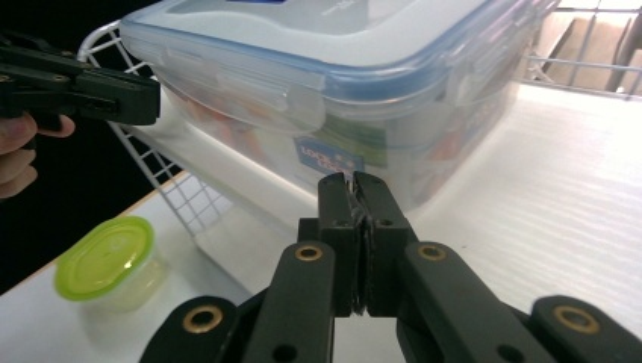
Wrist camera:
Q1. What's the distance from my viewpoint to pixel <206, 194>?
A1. 47.3 cm

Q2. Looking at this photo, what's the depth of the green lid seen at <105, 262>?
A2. 34.3 cm

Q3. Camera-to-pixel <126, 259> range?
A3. 34.0 cm

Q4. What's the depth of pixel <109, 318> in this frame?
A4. 36.2 cm

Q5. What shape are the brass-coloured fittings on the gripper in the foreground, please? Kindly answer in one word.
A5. Round

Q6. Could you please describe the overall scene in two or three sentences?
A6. A black gripper points toward a large clear plastic container sitting on a white surface, with white wire racking beside it. Another black gripper, with a hand next to it, reaches in from the left. A smaller clear container rests on a pale surface at the lower left.

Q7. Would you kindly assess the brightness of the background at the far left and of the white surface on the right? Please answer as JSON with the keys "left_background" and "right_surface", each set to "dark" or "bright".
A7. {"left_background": "dark", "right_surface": "bright"}

